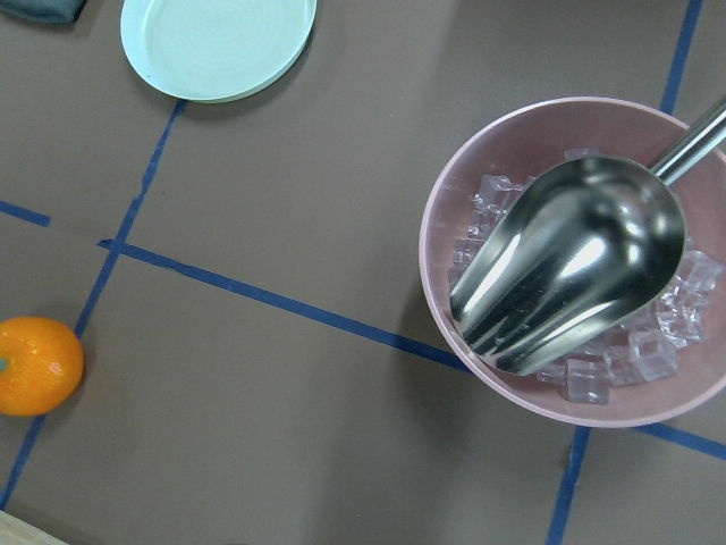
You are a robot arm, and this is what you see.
Question: I'd like the distance from the camera to the pink bowl at column 429, row 244. Measure in millimeters.
Answer: The depth at the pink bowl at column 429, row 244 is 336 millimetres.

Question: At what distance from the camera does the orange at column 38, row 366 appear, in millimeters?
Answer: The camera is separated from the orange at column 38, row 366 by 387 millimetres.

Question: Tell me the distance from the camera to the spot at pixel column 482, row 202. Measure in millimeters.
Answer: The spot at pixel column 482, row 202 lies at roughly 377 millimetres from the camera.

Question: Camera-to-spot at pixel column 374, row 158 range, in millimeters?
Answer: From the viewpoint of this photo, the spot at pixel column 374, row 158 is 443 millimetres away.

Question: How much farther into the scene does the spot at pixel column 65, row 444 lie than the spot at pixel column 597, row 303, in millimeters?
Answer: Along the optical axis, the spot at pixel column 65, row 444 is offset behind the spot at pixel column 597, row 303 by 103 millimetres.

Question: How far off is the pink bowl at column 429, row 244 from the spot at pixel column 129, row 326, in millimeters?
Answer: Taking depth into account, the spot at pixel column 129, row 326 and the pink bowl at column 429, row 244 are 265 millimetres apart.

Question: Could you check if the spot at pixel column 87, row 425 is closer to the camera than 700 millimetres?
Answer: Yes

